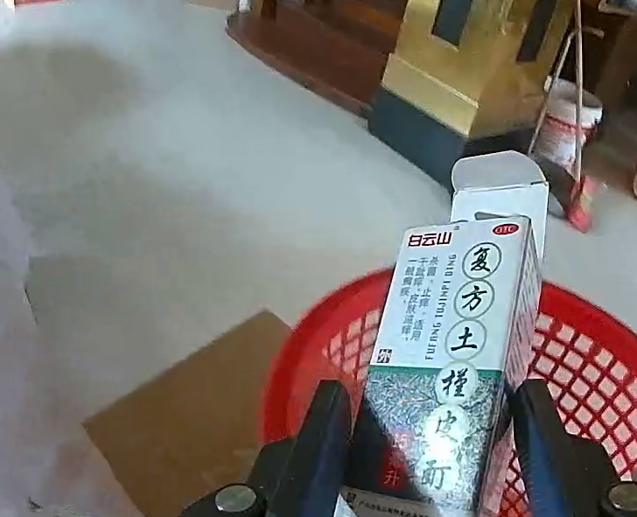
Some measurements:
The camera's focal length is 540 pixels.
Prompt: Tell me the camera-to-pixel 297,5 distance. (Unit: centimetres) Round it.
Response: around 266 cm

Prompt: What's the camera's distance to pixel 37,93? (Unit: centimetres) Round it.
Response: around 209 cm

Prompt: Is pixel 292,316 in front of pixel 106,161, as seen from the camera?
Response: yes

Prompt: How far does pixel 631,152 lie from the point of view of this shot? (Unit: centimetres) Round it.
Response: around 245 cm

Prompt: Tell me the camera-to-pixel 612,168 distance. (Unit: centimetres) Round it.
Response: around 226 cm

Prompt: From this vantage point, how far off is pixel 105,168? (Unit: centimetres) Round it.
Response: around 171 cm

